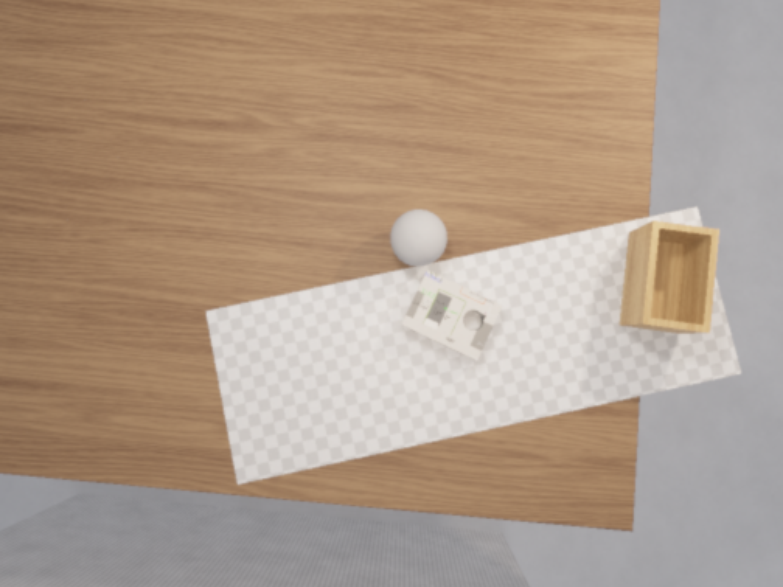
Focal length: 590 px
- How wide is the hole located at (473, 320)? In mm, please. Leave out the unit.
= 25
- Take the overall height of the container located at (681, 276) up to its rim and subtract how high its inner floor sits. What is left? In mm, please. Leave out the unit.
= 65
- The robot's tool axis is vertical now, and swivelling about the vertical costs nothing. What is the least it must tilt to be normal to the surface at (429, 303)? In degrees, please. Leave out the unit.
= 0
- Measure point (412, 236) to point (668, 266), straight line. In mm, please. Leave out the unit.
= 320
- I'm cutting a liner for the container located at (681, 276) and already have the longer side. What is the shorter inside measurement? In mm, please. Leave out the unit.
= 59
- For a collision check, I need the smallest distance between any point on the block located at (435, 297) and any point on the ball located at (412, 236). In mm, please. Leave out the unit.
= 6
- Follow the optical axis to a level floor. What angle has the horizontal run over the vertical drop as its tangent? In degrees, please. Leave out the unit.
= 5
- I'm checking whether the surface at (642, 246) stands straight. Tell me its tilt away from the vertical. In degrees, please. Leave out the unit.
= 0
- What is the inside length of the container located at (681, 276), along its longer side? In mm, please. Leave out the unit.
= 101
